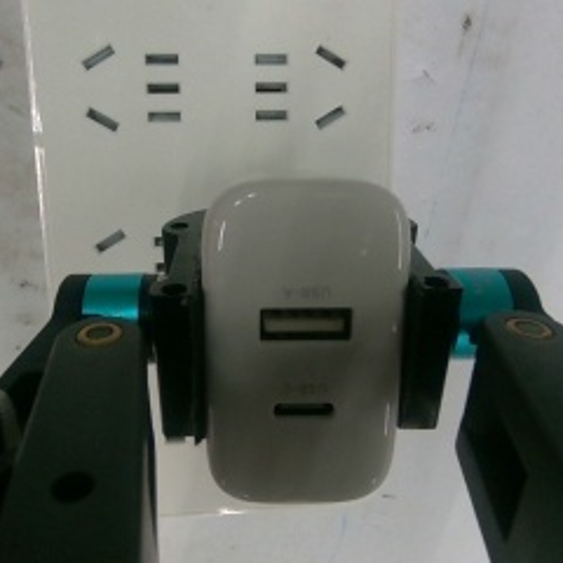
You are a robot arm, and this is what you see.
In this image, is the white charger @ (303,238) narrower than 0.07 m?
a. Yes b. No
a
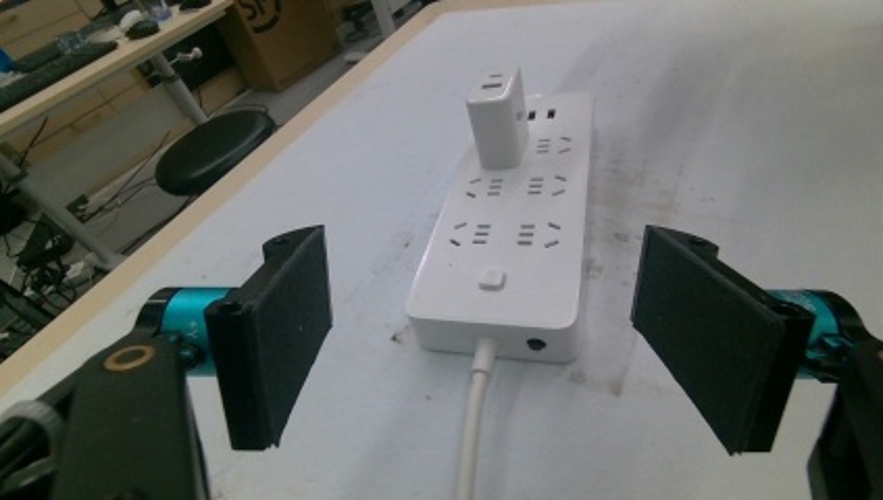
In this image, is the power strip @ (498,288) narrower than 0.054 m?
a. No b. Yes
a
